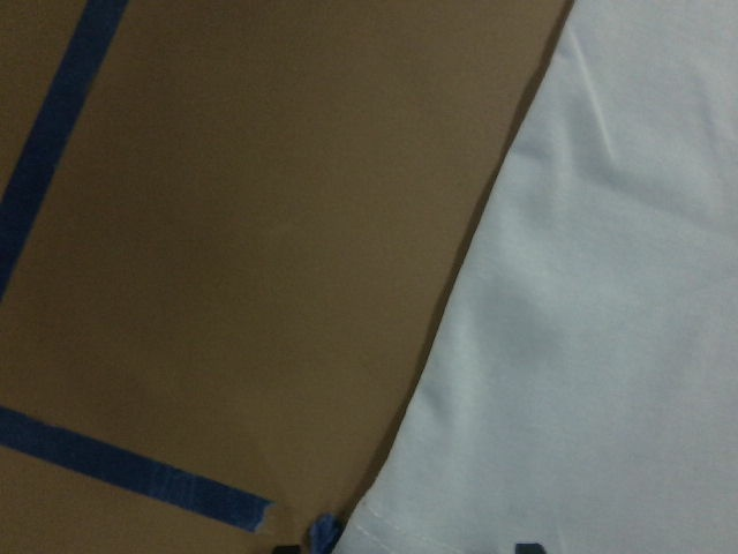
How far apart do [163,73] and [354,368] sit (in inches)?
3.95

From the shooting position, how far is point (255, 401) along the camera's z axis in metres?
0.154

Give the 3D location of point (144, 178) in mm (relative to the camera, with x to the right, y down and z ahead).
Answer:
(-63, -29, 151)

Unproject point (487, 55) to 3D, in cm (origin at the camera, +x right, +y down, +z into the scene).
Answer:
(3.5, -6.7, 16.1)

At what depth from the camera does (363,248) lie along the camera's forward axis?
0.157m

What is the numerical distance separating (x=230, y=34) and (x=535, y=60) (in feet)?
0.297

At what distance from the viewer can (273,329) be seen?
154mm

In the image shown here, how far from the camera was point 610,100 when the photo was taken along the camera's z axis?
0.539 ft

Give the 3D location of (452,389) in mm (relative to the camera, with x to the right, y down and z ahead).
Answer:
(25, 32, 159)

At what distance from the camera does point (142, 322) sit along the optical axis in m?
0.151

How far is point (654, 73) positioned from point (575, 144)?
0.112 feet

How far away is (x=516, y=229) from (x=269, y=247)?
2.89 inches

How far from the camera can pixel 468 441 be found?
0.160 m

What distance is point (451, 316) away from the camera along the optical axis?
159 millimetres

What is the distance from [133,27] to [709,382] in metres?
0.202

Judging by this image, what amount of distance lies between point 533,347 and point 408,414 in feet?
0.140

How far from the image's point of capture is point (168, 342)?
151mm

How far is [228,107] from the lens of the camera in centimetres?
15.3
